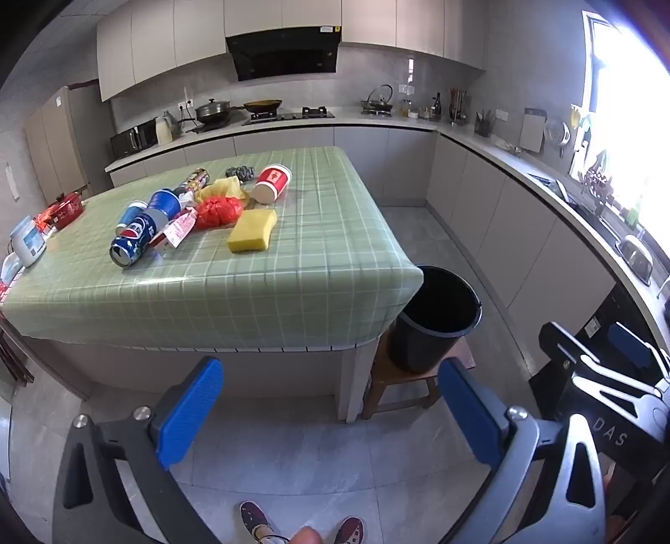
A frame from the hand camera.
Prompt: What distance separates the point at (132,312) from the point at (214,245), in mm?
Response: roughly 176 millimeters

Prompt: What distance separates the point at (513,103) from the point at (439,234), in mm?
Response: roughly 1200 millimeters

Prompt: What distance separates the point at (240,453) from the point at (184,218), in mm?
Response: roughly 859 millimeters

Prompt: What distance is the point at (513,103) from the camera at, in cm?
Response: roughly 107.7 centimeters

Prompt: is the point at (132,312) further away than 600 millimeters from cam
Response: no

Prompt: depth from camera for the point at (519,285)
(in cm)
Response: roughly 101.7 centimeters

